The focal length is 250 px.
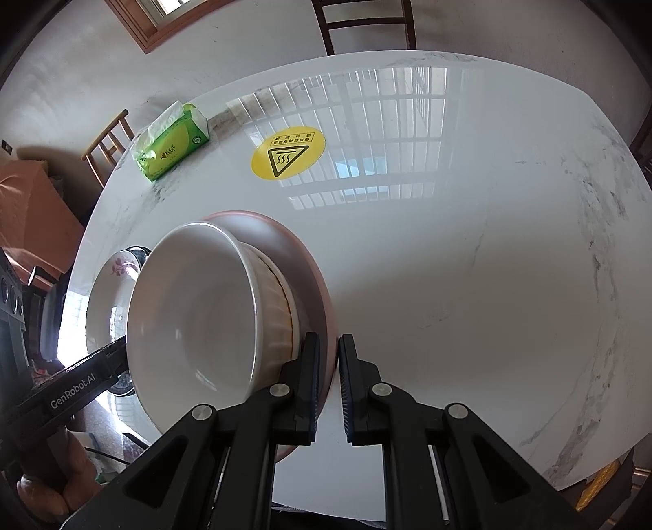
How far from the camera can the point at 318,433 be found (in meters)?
0.174

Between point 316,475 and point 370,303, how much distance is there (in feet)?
0.510

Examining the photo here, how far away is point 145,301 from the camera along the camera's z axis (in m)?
0.137

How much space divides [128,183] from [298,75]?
430mm

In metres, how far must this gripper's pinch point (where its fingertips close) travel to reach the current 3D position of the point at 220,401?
0.081

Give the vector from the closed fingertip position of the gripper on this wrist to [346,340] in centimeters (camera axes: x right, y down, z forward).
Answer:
(0.9, -0.8, -1.9)

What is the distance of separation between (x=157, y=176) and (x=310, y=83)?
12.49 inches

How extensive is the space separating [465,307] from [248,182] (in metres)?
0.271

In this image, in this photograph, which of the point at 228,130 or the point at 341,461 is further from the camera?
the point at 228,130

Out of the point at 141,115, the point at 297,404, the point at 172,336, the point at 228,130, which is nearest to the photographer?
the point at 297,404

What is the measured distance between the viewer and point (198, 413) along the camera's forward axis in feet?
0.207

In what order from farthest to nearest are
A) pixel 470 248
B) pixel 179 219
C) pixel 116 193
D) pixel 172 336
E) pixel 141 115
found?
pixel 141 115, pixel 116 193, pixel 179 219, pixel 470 248, pixel 172 336

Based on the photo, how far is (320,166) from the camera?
262 mm

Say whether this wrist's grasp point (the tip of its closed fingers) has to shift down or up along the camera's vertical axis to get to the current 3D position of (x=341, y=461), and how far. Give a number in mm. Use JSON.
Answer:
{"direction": "down", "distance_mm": 111}

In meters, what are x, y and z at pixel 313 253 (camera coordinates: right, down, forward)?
(-0.011, -0.021, 0.226)

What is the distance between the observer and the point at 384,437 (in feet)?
0.212

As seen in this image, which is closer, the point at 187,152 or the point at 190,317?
the point at 190,317

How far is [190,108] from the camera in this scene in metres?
0.328

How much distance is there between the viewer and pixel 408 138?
0.248 metres

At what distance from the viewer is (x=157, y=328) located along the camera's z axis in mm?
141

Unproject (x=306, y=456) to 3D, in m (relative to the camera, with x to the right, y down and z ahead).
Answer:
(-0.015, 0.148, 0.169)

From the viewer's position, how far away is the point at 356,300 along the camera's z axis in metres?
0.203

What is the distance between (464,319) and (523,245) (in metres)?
0.097

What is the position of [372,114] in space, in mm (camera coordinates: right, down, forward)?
(63, -213, 275)

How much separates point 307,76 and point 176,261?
427 mm

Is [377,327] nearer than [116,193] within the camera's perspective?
Yes

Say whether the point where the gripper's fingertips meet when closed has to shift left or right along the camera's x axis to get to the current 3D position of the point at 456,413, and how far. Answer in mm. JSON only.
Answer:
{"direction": "right", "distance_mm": 40}
